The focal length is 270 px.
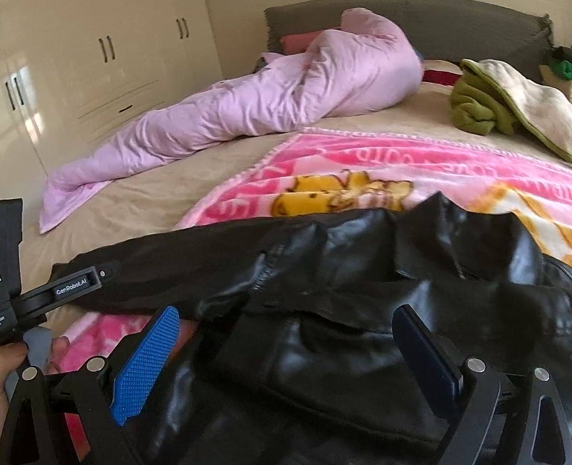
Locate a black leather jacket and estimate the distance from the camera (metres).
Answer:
(375, 296), 0.215 metres

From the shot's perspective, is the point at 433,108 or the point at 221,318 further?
the point at 433,108

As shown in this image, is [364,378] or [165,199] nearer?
[364,378]

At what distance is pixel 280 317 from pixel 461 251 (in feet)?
0.677

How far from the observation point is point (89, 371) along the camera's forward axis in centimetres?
6.0

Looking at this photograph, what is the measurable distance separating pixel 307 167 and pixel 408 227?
0.813 feet

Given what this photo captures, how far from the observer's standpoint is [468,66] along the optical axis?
568mm

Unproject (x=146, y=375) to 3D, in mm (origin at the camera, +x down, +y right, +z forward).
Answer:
(51, -50, 78)

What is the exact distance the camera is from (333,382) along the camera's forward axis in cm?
18.0

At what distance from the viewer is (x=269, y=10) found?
1.623 m

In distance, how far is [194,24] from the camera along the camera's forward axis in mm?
1897

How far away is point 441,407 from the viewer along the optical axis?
0.061m

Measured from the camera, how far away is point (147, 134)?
69.2 centimetres

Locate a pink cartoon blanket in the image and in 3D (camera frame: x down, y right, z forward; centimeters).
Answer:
(375, 164), at (-12.7, 16.6, 47.4)

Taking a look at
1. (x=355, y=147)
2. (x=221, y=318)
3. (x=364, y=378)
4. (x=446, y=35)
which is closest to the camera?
(x=364, y=378)

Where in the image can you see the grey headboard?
[442,18]

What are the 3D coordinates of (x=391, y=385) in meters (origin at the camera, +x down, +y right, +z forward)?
(0.120, 0.083, 0.177)

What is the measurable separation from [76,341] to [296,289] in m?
0.297

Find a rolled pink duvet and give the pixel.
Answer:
(265,98)

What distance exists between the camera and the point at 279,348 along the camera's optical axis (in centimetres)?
19.6

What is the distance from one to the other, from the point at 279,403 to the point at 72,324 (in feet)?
1.041
